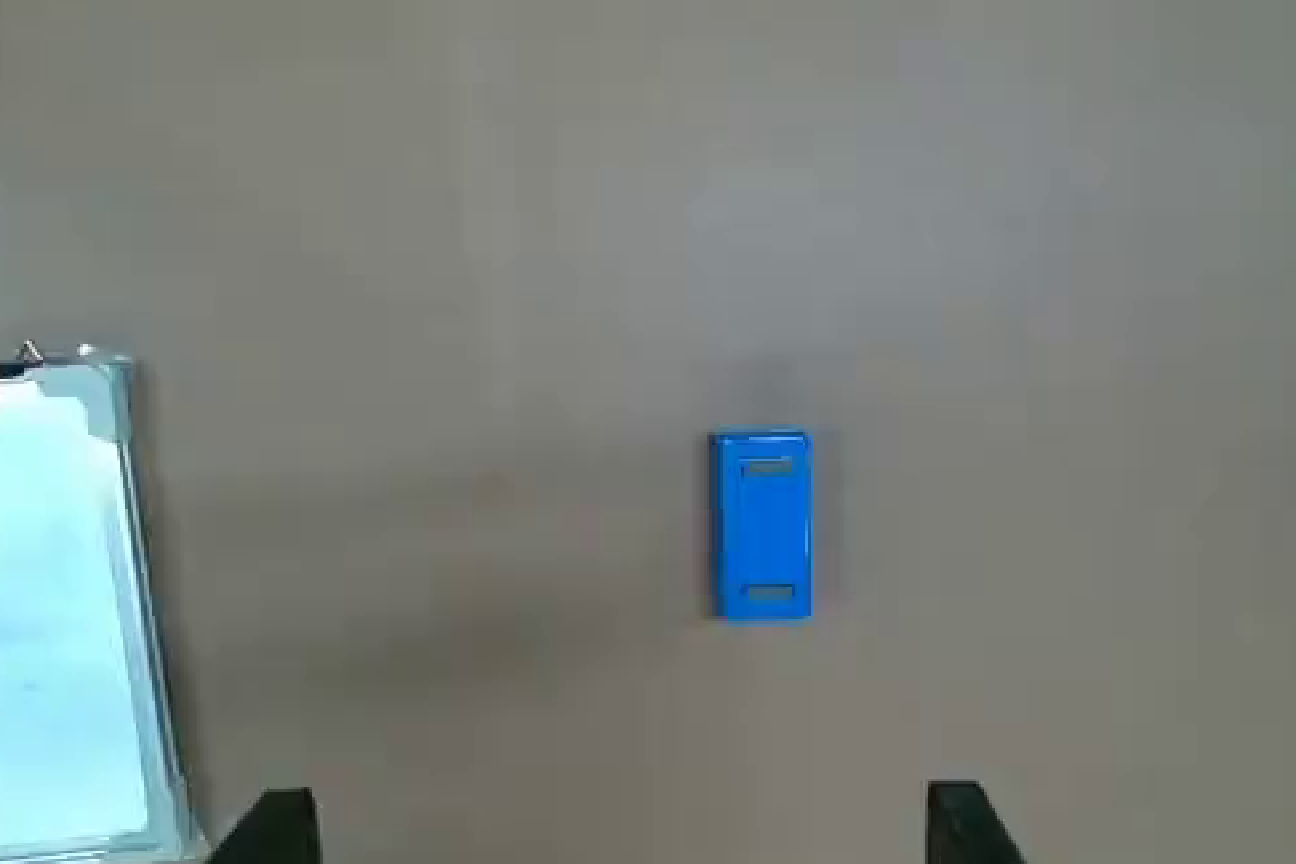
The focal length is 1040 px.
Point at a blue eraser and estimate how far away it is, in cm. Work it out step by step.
Pixel: (758, 465)
Opposite edges: (760, 432), (764, 619)
Size in the image = √((764 - 760)² + (619 - 432)²) = 187 px
Physical size ≈ 10.8 cm
Distance = focal length · physical size / size in the image = 1040 · 10.8 / 187 = 60.1 cm
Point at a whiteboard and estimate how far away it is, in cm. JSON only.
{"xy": [1, 716], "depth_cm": 59.9}
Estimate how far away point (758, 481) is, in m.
0.58
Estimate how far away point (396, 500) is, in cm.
60.4
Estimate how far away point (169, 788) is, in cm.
60.1
